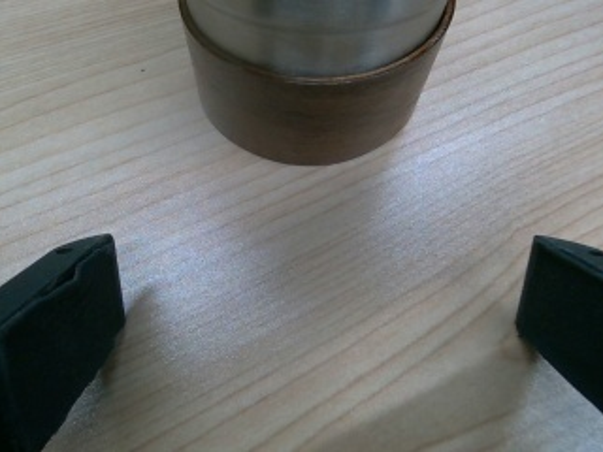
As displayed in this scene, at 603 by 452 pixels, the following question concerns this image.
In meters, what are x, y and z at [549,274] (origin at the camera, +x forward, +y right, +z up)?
(0.079, 0.046, -0.009)

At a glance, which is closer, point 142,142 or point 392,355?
point 392,355

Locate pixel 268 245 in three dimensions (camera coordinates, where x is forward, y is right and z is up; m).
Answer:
(0.106, -0.009, -0.005)

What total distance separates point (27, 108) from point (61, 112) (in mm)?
11

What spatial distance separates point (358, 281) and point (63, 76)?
11.4 cm

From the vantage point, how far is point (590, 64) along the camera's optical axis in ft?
0.461

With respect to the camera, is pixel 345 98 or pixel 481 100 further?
pixel 481 100

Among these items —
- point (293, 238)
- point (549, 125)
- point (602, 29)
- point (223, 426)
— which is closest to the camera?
point (223, 426)

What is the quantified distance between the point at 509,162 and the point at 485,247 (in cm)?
3.0

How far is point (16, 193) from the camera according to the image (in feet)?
0.357

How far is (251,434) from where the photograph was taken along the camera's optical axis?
0.086 metres

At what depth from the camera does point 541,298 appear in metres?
0.082

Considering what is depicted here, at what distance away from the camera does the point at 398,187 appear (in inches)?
4.55

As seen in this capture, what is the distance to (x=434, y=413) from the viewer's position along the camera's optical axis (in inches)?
3.57

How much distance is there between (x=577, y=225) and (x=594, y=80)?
5.7cm

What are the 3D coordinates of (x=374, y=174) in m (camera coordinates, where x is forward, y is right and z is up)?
(0.117, 0.020, 0.015)

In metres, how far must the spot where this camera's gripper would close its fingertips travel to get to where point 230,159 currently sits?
0.036

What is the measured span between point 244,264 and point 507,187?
76 mm

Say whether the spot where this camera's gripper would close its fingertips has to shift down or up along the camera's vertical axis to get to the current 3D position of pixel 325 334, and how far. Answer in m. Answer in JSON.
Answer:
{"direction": "down", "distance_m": 0.018}

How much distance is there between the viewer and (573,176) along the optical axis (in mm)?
120

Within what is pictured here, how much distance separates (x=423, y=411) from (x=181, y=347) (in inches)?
2.19

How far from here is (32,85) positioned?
12.6cm

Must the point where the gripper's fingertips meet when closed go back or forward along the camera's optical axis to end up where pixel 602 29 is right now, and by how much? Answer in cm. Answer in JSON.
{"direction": "forward", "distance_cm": 3.5}

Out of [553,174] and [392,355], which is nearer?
[392,355]

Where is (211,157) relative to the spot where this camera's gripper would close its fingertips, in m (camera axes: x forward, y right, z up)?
(0.003, -0.029, 0.027)

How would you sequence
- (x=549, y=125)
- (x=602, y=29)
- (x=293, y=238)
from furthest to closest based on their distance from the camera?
1. (x=602, y=29)
2. (x=549, y=125)
3. (x=293, y=238)

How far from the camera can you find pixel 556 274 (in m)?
0.077
